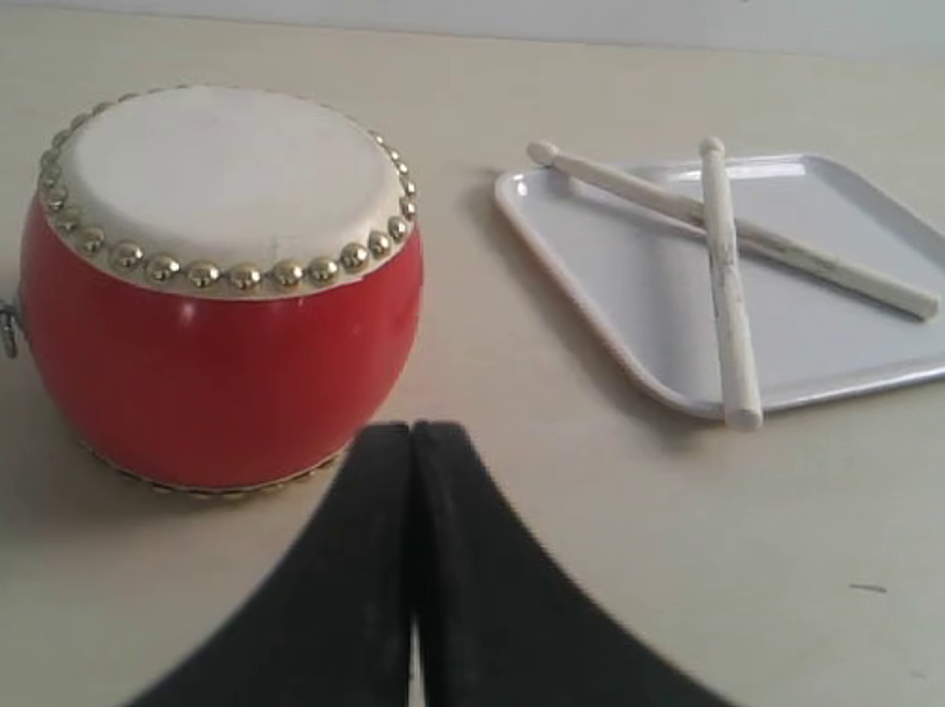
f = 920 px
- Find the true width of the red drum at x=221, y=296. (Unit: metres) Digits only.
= 0.130
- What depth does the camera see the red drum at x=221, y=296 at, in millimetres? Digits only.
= 267
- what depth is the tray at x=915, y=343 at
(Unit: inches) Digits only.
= 18.1
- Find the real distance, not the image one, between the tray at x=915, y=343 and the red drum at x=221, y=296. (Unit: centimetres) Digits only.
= 36.1
